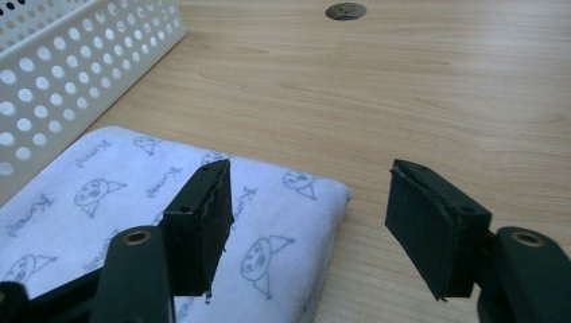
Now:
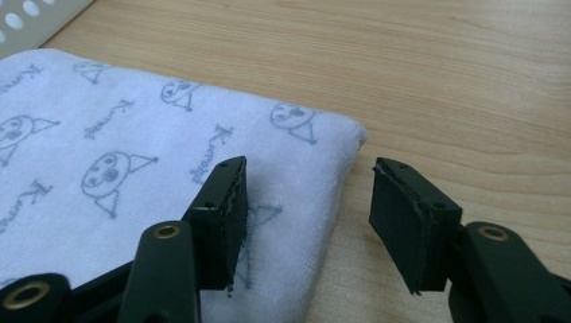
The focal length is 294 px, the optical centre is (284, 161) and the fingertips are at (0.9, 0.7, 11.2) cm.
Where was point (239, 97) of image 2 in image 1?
[259, 166]
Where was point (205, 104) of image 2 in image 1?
[235, 171]
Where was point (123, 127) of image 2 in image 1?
[174, 188]
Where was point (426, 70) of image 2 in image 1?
[398, 141]
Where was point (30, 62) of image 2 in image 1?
[102, 138]
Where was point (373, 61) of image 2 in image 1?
[358, 133]
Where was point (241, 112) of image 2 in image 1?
[262, 177]
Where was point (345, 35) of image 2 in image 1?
[336, 112]
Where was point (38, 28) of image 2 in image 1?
[97, 106]
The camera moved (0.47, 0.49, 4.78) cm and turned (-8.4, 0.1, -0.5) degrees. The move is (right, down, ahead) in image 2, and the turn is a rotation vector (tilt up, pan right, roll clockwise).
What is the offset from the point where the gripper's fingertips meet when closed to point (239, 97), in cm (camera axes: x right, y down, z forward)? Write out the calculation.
Match in image 1: (259, 166)
Lens distortion: small
With the camera's turn undone = (259, 166) rotated by (8.4, -0.1, 0.5) degrees = (258, 122)
Parallax in y = 122 - 97 = 25 px
Pixels from centre = 122 - 161 = -39 px
Depth = (focal length × move down - pixels from centre × move ahead) / parallax = (294 × 0.49 - (-39) × 4.78) / 25 = (144.06 - (-186.42)) / 25 = 330.48 / 25 = 13.2 cm
Right of the camera = (x - centre x) × depth / focal length = (239 - 284) × 13.2 / 294 = -2.0 cm
Down from the camera = (y - centre y) × depth / focal length = (97 - 161) × 13.2 / 294 = -2.9 cm
Offset = (right, down, depth) - fingertips = (-2.0, -2.9, 13.2) - (0.9, 0.7, 11.2) = (-2.9, -3.6, 2.0) cm
Between the fingers? no
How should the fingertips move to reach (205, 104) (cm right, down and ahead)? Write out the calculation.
Match in image 1: (235, 171)
Lens distortion: small
With the camera's turn undone = (235, 171) rotated by (8.4, -0.1, 0.5) degrees = (234, 127)
Parallax in x = 234 - 205 = 29 px
Pixels from centre = 234 - 284 = -50 px
Depth = (focal length × move right - pixels from centre × move ahead) / parallax = (294 × 0.47 - (-50) × 4.78) / 29 = (138.18 - (-239)) / 29 = 377.18 / 29 = 13.0 cm
Right of the camera = (x - centre x) × depth / focal length = (205 - 284) × 13.0 / 294 = -3.5 cm
Down from the camera = (y - centre y) × depth / focal length = (104 - 161) × 13.0 / 294 = -2.5 cm
Offset = (right, down, depth) - fingertips = (-3.5, -2.5, 13.0) - (0.9, 0.7, 11.2) = (-4.4, -3.2, 1.8) cm
Between the fingers? no
